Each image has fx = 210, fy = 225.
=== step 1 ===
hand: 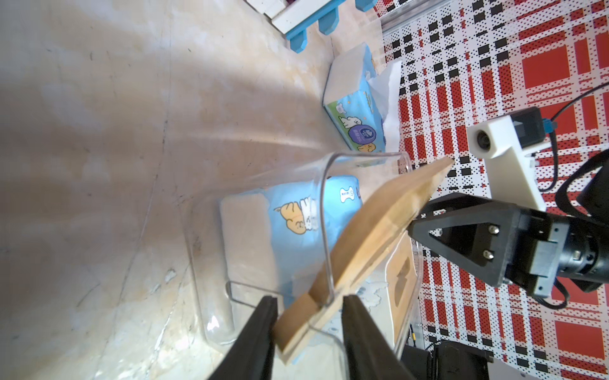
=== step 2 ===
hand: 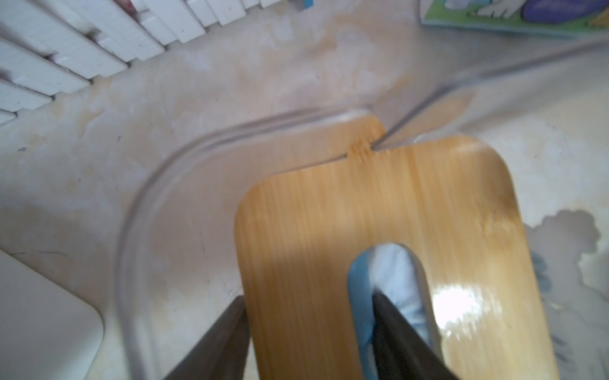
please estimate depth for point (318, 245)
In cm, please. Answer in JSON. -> {"answer_cm": 7.8}
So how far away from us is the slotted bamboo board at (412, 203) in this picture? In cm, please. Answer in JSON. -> {"answer_cm": 7.9}
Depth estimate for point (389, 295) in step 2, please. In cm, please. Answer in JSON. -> {"answer_cm": 8.2}
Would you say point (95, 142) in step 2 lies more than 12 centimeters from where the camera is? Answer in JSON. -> {"answer": true}
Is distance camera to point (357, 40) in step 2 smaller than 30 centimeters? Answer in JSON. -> {"answer": true}
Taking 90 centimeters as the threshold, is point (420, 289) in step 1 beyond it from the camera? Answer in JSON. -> {"answer": false}
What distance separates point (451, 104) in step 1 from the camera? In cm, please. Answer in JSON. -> {"answer_cm": 60.1}
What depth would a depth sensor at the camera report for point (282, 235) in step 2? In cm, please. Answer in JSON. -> {"answer_cm": 7.9}
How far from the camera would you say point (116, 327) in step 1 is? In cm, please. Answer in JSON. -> {"answer_cm": 10.7}
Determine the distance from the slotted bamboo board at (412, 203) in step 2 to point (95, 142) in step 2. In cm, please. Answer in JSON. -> {"answer_cm": 21.4}
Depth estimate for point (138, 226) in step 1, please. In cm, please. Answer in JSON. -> {"answer_cm": 11.8}
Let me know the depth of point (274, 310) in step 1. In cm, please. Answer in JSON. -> {"answer_cm": 8.7}
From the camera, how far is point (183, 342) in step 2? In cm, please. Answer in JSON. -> {"answer_cm": 14.9}
